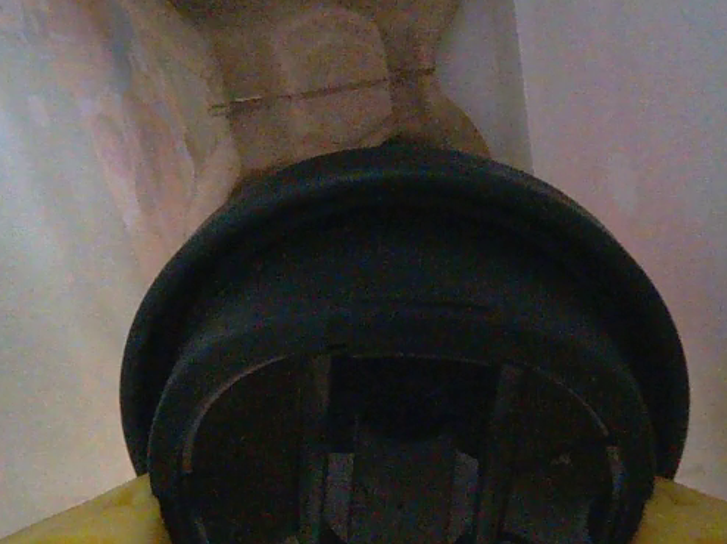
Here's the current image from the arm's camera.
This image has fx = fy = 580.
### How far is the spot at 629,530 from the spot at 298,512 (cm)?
It's about 4.5 centimeters.

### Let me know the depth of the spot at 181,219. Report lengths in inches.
It's roughly 8.5 inches from the lens.

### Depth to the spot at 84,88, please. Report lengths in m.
0.207 meters or so.

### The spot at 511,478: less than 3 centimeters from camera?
no

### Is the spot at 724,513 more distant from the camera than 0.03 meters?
yes

